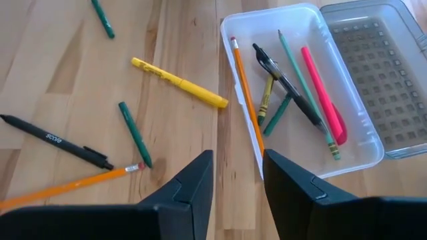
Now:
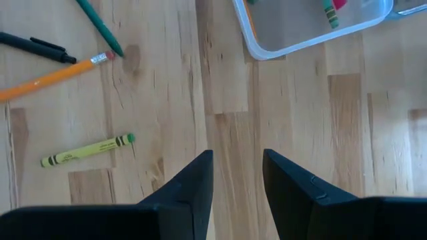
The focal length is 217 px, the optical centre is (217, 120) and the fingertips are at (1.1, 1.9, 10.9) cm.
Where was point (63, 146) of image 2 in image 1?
out of view
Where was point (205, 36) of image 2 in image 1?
[223, 156]
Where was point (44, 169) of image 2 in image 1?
out of view
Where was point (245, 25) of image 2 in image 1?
[257, 153]
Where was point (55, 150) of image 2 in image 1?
out of view
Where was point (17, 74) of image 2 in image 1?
[64, 174]
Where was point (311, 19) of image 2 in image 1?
[316, 150]
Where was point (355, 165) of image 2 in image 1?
out of view
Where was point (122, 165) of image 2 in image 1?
out of view
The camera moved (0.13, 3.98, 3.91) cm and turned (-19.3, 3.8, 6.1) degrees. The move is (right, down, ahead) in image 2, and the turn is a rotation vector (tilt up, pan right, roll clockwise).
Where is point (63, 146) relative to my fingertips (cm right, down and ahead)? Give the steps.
Match in image 1: out of view, so can't triangulate
Depth by eye ≈ 19.8 cm
Right of the camera ≈ -14.2 cm
Down from the camera ≈ 2.4 cm
Offset = (right, down, depth) - fingertips = (-14.2, 2.4, 19.8) - (1.1, 1.9, 10.9) = (-15.3, 0.5, 8.9) cm
Would the fingertips close on that exact spot? no
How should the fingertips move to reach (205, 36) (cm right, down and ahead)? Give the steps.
Match in image 1: (223, 156)
Lens distortion: small
Corrected for the turn = (223, 156) rotated by (19.3, -3.8, -6.1) degrees = (208, 82)
Parallax in y = 82 - 36 = 46 px
Pixels from centre = 82 - 120 = -38 px
Depth = (focal length × move down - pixels from centre × move ahead) / parallax = (217 × 3.98 - (-38) × 3.91) / 46 = (863.66 - (-148.58)) / 46 = 1012.24 / 46 = 22.0 cm
Right of the camera = (x - centre x) × depth / focal length = (205 - 217) × 22.0 / 217 = -1.2 cm
Down from the camera = (y - centre y) × depth / focal length = (36 - 120) × 22.0 / 217 = -8.5 cm
Offset = (right, down, depth) - fingertips = (-1.2, -8.5, 22.0) - (1.1, 1.9, 10.9) = (-2.3, -10.4, 11.1) cm
Would the fingertips close on that exact spot? no
